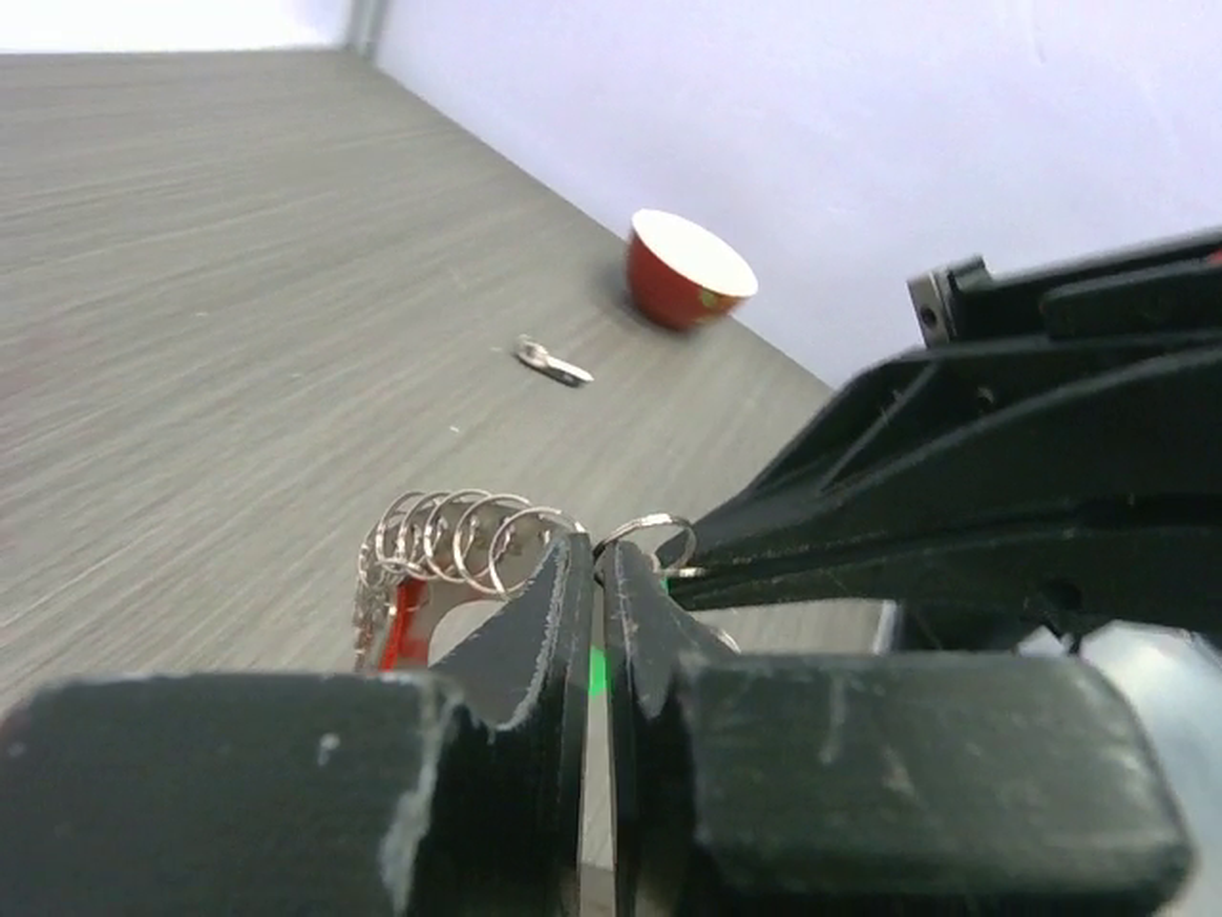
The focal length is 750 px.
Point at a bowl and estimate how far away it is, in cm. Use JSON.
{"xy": [676, 287], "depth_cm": 59.9}
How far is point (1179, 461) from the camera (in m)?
0.111
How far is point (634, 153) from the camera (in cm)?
73.7
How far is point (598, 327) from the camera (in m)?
0.598
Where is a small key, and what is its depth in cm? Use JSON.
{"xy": [531, 354], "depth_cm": 52.4}
